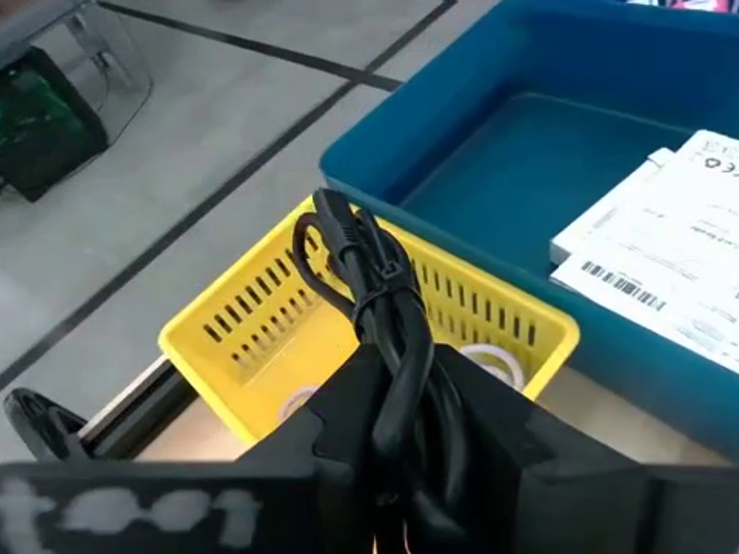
Compute the depth of the spot at pixel (x=0, y=442) in camera coordinates. A rough figure will do. Reply in plain English. The depth is 5 ft.
What is the distance between the camera and the spot at pixel (x=103, y=128)? A rough figure will do. Reply in plain English. I'd say 8 ft.
Could you estimate how much farther the spot at pixel (x=354, y=63) is from the camera than the spot at pixel (x=103, y=414)? A rough figure will do. Reply in plain English. 6 ft, approximately.
the spot at pixel (x=173, y=283) further than 2 ft from cam
Answer yes or no. yes
Could you work out the distance between the spot at pixel (x=173, y=283) and the spot at pixel (x=268, y=153)? A rough figure will do. Reply in plain English. Estimated: 2 ft.
Who's closer to the camera, the spot at pixel (x=268, y=153) or the spot at pixel (x=736, y=166)? Reply in plain English. I'd say the spot at pixel (x=736, y=166).
What's the 3D distance the spot at pixel (x=0, y=442) to the spot at pixel (x=103, y=414)? A rough figure will do. Reply in plain English. My estimate is 5 ft.
